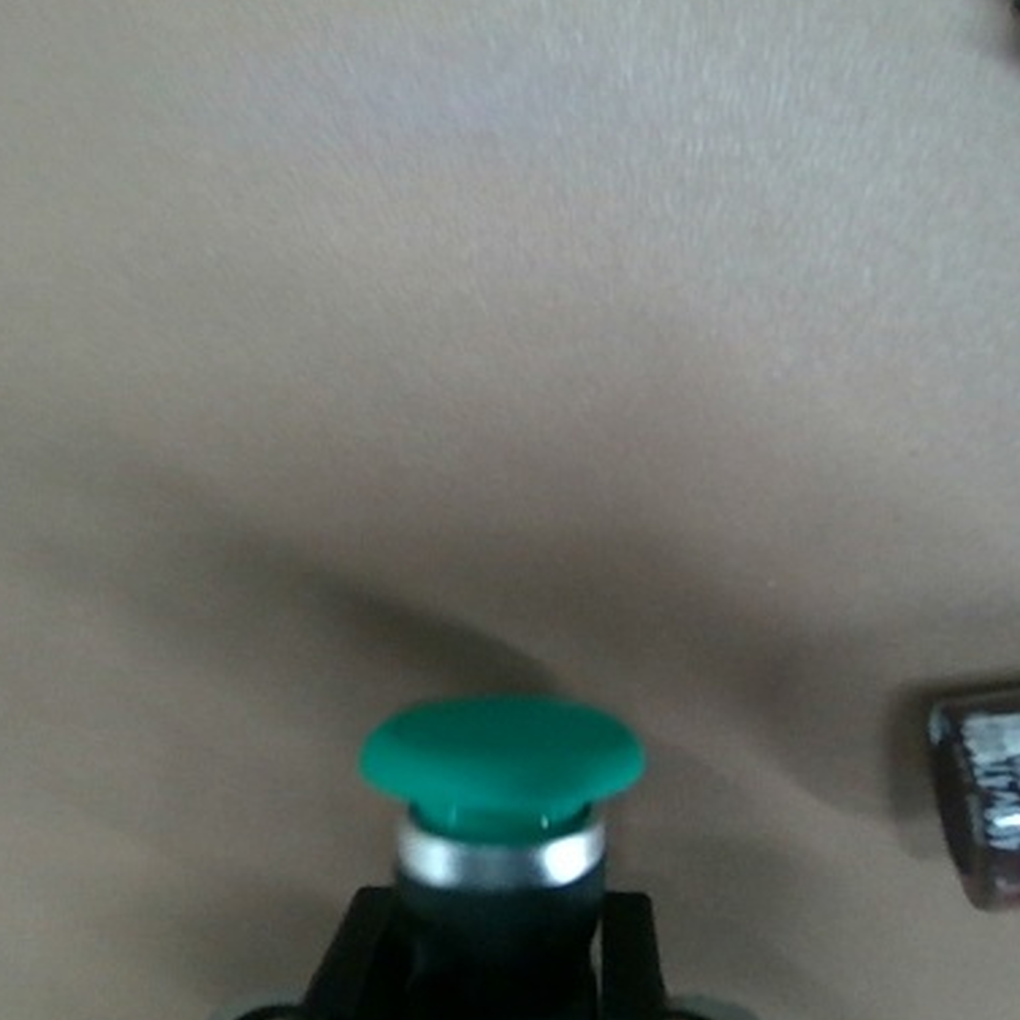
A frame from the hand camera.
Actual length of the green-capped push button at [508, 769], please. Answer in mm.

I'd say 36mm.

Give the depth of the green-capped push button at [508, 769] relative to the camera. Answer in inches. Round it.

The depth is 5in.

